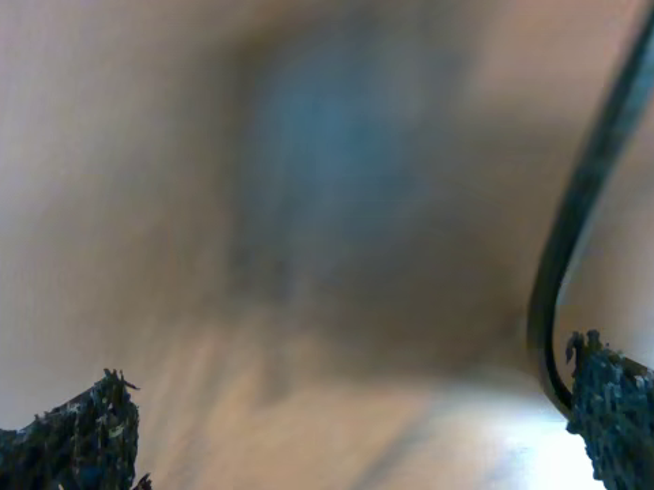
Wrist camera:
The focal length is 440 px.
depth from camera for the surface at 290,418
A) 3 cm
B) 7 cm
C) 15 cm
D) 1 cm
C)

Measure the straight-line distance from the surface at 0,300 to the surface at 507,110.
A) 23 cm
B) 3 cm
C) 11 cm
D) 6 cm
A)

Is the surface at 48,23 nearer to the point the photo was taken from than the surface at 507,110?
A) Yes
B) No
B)

